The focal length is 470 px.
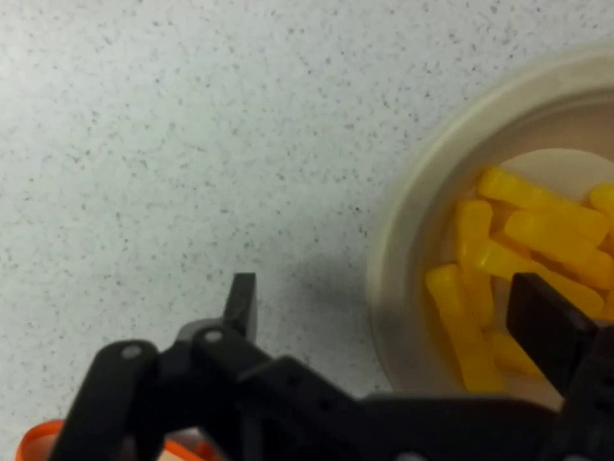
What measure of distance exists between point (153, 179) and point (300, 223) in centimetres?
6.1

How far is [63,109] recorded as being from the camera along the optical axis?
0.580 ft

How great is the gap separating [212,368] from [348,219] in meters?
0.102

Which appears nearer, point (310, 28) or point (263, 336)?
point (310, 28)

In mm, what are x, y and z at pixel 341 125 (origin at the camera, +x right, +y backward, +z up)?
(13, -183, 41)

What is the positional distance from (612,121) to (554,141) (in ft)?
0.063

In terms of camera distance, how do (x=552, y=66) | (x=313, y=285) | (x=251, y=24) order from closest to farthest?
1. (x=552, y=66)
2. (x=251, y=24)
3. (x=313, y=285)

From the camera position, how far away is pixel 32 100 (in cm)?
17.6

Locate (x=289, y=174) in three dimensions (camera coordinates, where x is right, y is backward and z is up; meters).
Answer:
(-0.007, -0.187, 0.022)

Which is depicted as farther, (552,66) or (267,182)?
(267,182)

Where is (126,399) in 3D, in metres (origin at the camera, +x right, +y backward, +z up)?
(-0.036, -0.091, -0.033)

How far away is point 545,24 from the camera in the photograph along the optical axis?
7.01 inches

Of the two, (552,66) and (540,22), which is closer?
(552,66)

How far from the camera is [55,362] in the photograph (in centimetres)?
20.1

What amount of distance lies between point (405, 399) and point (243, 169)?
0.379 feet

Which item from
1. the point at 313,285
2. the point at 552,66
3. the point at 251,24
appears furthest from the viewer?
the point at 313,285

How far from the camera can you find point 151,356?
4.17 inches

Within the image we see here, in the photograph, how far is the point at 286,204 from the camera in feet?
0.622

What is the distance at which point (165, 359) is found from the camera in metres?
0.113

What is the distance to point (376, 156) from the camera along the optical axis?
7.35 inches

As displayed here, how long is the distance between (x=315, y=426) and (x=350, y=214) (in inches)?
4.73

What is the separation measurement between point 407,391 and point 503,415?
0.085 metres

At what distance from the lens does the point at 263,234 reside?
192 mm
